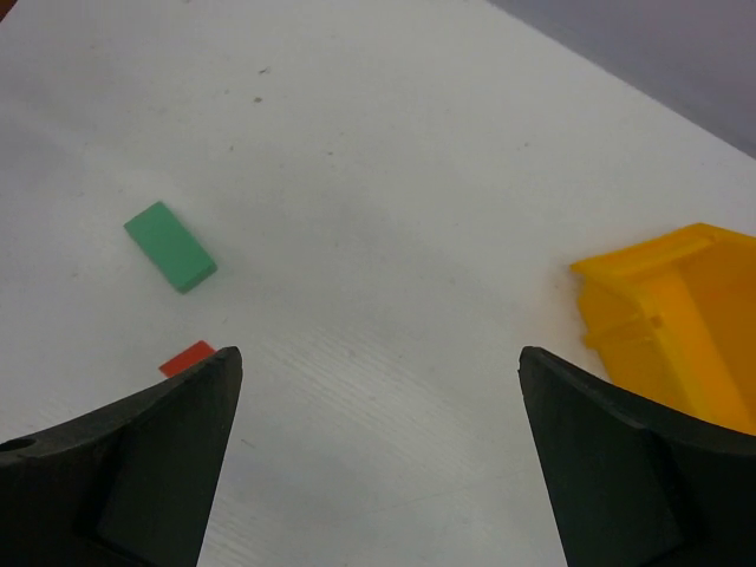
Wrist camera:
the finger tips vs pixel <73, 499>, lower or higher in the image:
higher
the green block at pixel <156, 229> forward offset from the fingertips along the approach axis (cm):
14.1
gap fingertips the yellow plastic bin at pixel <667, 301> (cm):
31.2
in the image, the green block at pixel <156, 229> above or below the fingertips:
above
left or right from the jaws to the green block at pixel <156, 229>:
left
